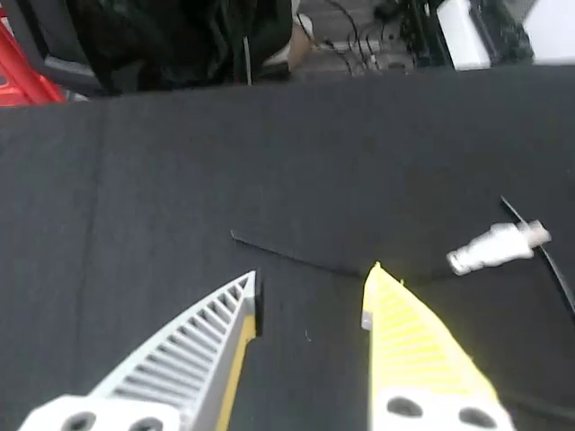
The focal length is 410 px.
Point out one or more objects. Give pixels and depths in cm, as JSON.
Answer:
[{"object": "black table", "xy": [181, 180], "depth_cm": 25.1}]

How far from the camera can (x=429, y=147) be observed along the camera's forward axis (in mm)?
259

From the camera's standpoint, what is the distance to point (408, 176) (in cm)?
25.1

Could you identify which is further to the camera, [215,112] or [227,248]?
[215,112]

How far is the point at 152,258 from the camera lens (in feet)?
0.763

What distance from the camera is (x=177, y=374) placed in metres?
0.085

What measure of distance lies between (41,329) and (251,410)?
11.9 cm

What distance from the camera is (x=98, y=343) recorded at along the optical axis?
0.215 meters

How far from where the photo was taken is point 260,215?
0.794 feet

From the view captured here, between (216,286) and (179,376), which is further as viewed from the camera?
(216,286)

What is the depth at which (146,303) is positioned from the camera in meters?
0.223

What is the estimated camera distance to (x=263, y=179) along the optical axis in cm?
25.1

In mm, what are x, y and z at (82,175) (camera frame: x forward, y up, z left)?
(253, 22, 121)

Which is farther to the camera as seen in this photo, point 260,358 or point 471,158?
point 471,158

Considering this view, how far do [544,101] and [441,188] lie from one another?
100 millimetres

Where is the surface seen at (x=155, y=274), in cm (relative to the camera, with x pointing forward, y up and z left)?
(22.9, -3.5, 6.9)

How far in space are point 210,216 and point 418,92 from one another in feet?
0.528

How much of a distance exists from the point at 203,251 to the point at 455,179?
158 mm
